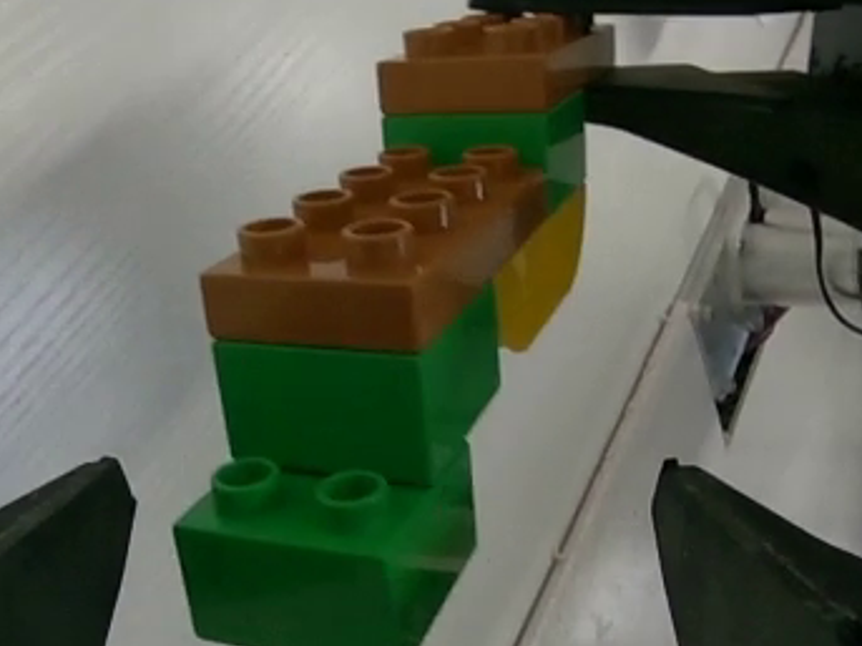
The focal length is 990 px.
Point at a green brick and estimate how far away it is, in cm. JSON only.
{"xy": [335, 571], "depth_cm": 11.7}
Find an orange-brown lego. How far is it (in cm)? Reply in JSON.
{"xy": [476, 64], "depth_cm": 17.1}
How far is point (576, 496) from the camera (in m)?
0.47
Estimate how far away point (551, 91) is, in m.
0.17
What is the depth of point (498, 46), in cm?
17.6
